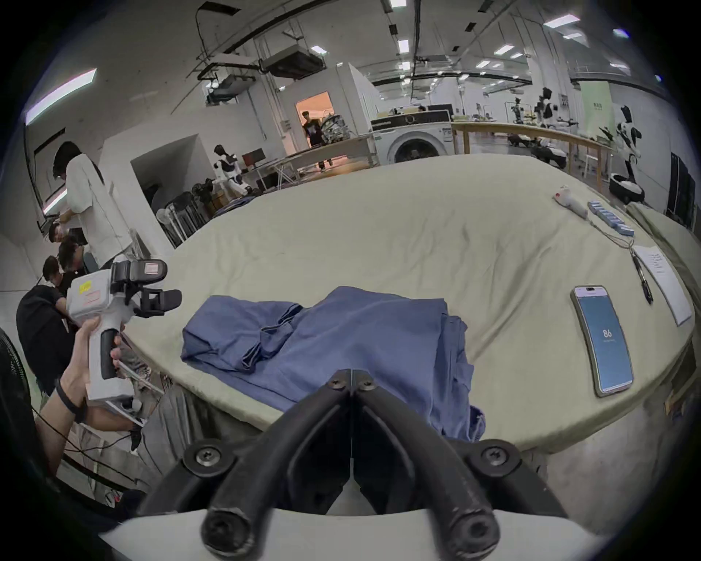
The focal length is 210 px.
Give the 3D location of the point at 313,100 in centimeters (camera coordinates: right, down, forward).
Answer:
(-110.7, -543.1, 466.5)

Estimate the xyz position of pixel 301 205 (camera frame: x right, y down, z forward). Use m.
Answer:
(-0.191, -0.289, 0.754)

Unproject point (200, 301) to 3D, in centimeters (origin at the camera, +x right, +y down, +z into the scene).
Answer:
(-36.5, 5.1, 42.1)

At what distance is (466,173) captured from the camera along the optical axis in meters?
0.61

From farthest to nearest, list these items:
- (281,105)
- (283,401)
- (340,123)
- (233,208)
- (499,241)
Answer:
1. (281,105)
2. (340,123)
3. (233,208)
4. (499,241)
5. (283,401)

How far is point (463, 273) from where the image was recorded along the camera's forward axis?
0.889ft

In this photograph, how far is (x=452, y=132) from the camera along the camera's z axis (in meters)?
1.13

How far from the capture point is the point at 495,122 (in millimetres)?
969

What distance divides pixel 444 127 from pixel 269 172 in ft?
17.62

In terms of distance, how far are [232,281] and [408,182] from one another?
62.8 centimetres

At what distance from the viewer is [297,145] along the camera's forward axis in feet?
18.55

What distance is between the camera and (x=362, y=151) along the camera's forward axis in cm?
155.8

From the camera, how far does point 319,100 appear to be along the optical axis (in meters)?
4.63

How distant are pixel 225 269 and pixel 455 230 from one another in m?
0.57

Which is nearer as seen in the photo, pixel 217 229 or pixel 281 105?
pixel 217 229

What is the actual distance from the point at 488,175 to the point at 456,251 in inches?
19.83

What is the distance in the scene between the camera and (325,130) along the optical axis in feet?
5.04

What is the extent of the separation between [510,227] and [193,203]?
576.1 cm

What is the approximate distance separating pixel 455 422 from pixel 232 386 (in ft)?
0.87

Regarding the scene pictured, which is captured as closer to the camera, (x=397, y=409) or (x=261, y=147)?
(x=397, y=409)

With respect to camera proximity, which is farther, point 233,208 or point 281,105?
point 281,105

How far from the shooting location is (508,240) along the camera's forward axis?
290 millimetres

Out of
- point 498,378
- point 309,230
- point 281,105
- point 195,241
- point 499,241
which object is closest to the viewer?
point 498,378
